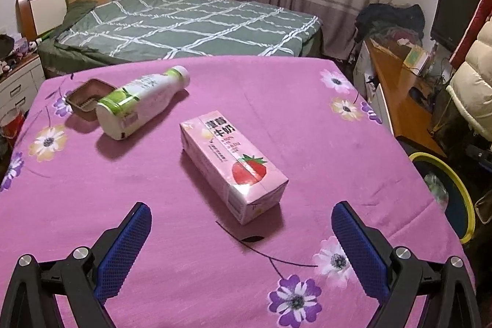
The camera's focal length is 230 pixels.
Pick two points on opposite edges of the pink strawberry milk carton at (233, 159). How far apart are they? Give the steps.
True span ≈ 5.7 cm
Edge pixels: (207, 180), (253, 144)
Apparent span = √((253 - 207)² + (180 - 144)²) = 58 px
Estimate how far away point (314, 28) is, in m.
1.558
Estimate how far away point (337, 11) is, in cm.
227.2
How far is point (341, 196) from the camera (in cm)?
23.4
